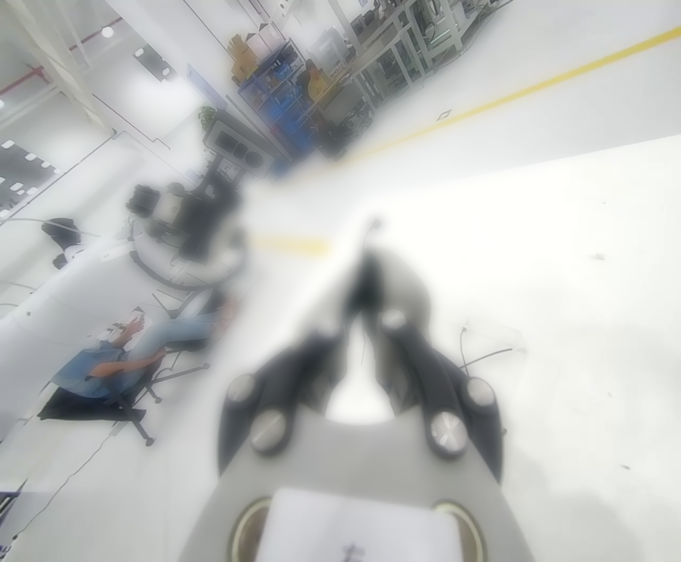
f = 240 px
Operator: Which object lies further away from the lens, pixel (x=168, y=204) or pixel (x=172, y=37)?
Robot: Pixel (x=172, y=37) is further.
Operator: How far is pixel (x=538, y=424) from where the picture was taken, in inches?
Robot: 8.1 inches, roughly.
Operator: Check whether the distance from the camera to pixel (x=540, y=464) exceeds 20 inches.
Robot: No
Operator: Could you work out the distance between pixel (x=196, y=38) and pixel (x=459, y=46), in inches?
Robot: Around 152.6 inches.
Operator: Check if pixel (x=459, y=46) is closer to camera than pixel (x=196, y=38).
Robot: Yes
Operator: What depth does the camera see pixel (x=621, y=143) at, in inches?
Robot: 40.5 inches, roughly.
